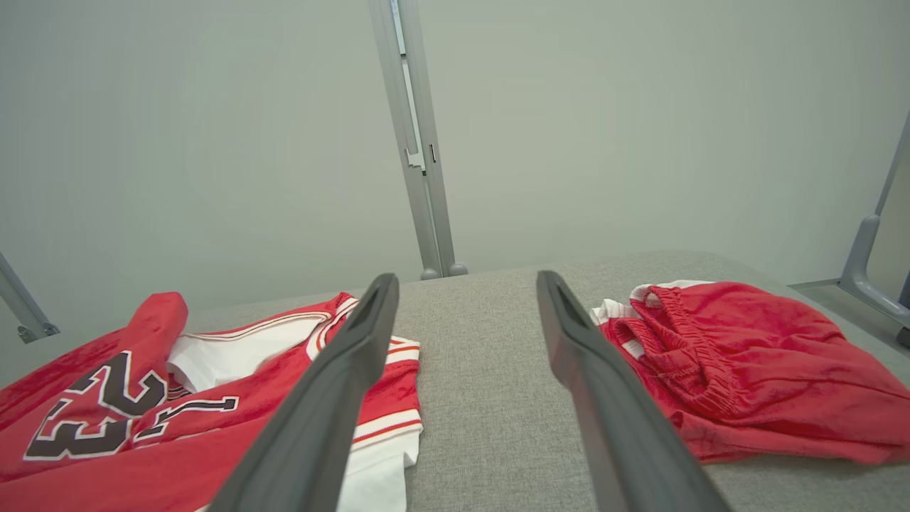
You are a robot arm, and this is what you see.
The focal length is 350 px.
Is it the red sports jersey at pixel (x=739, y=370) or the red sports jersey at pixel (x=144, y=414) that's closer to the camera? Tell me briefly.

The red sports jersey at pixel (x=739, y=370), it seems.

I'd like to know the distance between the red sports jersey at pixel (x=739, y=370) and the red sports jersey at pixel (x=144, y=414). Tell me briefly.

Approximately 42.6 centimeters.

